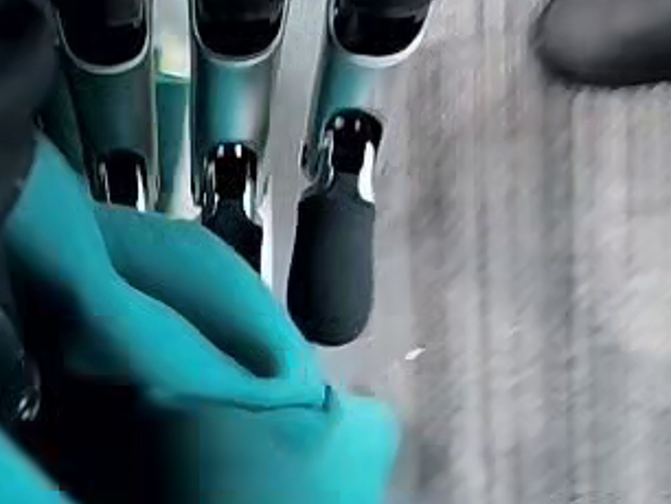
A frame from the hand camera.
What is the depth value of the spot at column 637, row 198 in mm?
~539 mm.
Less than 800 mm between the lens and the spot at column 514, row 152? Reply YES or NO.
YES.
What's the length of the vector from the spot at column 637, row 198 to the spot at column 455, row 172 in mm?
~120 mm.
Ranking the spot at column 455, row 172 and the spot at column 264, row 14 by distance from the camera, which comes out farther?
The spot at column 455, row 172.
